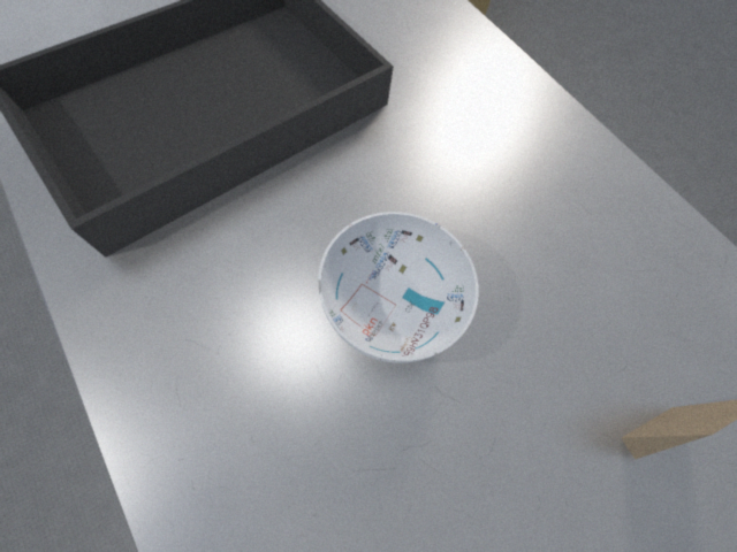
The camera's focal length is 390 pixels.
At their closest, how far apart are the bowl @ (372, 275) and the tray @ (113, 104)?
approximately 11.8 cm
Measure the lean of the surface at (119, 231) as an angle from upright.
approximately 0 deg
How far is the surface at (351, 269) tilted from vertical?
approximately 46 deg
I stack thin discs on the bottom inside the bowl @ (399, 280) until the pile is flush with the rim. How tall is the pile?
approximately 4.7 cm
